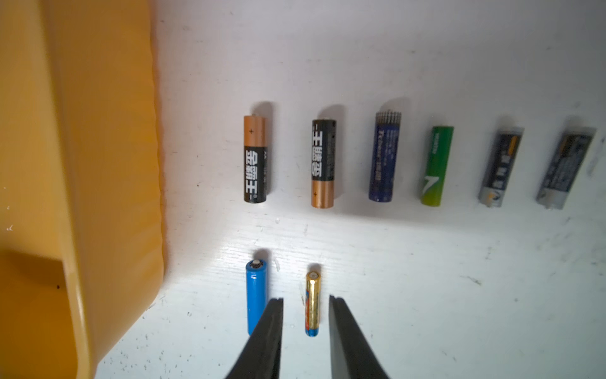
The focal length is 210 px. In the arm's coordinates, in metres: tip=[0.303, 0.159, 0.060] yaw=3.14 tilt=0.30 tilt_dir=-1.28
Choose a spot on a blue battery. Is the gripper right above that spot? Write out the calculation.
Blue battery: pixel (257, 265)
Going straight down, the gripper lands at: (310, 254)
Offset right in the image ≈ -0.035 m
Offset up in the image ≈ -0.005 m
Image right, in the arm's axes = (cos(yaw), sin(yaw)) = (cos(3.14), sin(3.14)) = (-1.000, 0.002)
Image up, in the arm's axes = (-sin(yaw), cos(yaw)) = (-0.002, -1.000)
Move = offset right * image right + offset up * image up = -0.035 * (-1.000, 0.002) + (-0.005) * (-0.002, -1.000) = (0.035, 0.005) m
New position = tip + move = (0.303, 0.159) + (0.035, 0.005) = (0.338, 0.164) m
Length of the move = sqrt(0.035^2 + 0.005^2) = 0.035 m
Lined up (within 0.02 m)? 0.035 >= 0.02, so no
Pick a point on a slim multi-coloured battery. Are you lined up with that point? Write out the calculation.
Slim multi-coloured battery: pixel (440, 132)
Going straight down, the gripper lands at: (310, 254)
Offset right in the image ≈ 0.070 m
Offset up in the image ≈ 0.074 m
Image right, in the arm's axes = (cos(yaw), sin(yaw)) = (cos(3.14), sin(3.14)) = (-1.000, 0.002)
Image up, in the arm's axes = (-sin(yaw), cos(yaw)) = (-0.002, -1.000)
Move = offset right * image right + offset up * image up = 0.070 * (-1.000, 0.002) + 0.074 * (-0.002, -1.000) = (-0.070, -0.074) m
New position = tip + move = (0.303, 0.159) + (-0.070, -0.074) = (0.233, 0.085) m
Length of the move = sqrt((-0.070)^2 + (-0.074)^2) = 0.102 m
Lined up (within 0.02 m)? 0.102 >= 0.02, so no
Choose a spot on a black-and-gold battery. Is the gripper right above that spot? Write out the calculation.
Black-and-gold battery: pixel (323, 127)
Going straight down, the gripper lands at: (310, 254)
Offset right in the image ≈ 0.007 m
Offset up in the image ≈ 0.077 m
Image right, in the arm's axes = (cos(yaw), sin(yaw)) = (cos(3.14), sin(3.14)) = (-1.000, 0.002)
Image up, in the arm's axes = (-sin(yaw), cos(yaw)) = (-0.002, -1.000)
Move = offset right * image right + offset up * image up = 0.007 * (-1.000, 0.002) + 0.077 * (-0.002, -1.000) = (-0.007, -0.077) m
New position = tip + move = (0.303, 0.159) + (-0.007, -0.077) = (0.296, 0.082) m
Length of the move = sqrt((-0.007)^2 + (-0.077)^2) = 0.077 m
Lined up (within 0.02 m)? 0.077 >= 0.02, so no
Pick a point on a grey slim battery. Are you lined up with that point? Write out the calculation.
Grey slim battery: pixel (508, 138)
Going straight down, the gripper lands at: (310, 254)
Offset right in the image ≈ 0.105 m
Offset up in the image ≈ 0.071 m
Image right, in the arm's axes = (cos(yaw), sin(yaw)) = (cos(3.14), sin(3.14)) = (-1.000, 0.002)
Image up, in the arm's axes = (-sin(yaw), cos(yaw)) = (-0.002, -1.000)
Move = offset right * image right + offset up * image up = 0.105 * (-1.000, 0.002) + 0.071 * (-0.002, -1.000) = (-0.105, -0.071) m
New position = tip + move = (0.303, 0.159) + (-0.105, -0.071) = (0.198, 0.088) m
Length of the move = sqrt((-0.105)^2 + (-0.071)^2) = 0.127 m
Lined up (within 0.02 m)? 0.127 >= 0.02, so no
